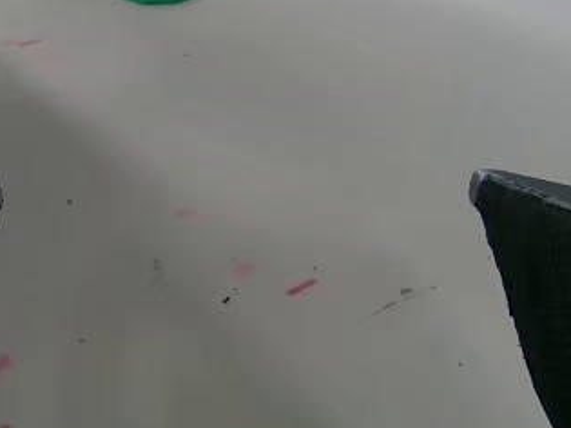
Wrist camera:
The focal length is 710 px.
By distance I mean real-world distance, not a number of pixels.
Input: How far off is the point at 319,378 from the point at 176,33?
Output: Roughly 23.7 cm in a straight line.
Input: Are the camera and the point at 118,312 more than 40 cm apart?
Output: no
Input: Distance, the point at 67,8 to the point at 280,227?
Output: It's about 23.9 cm.
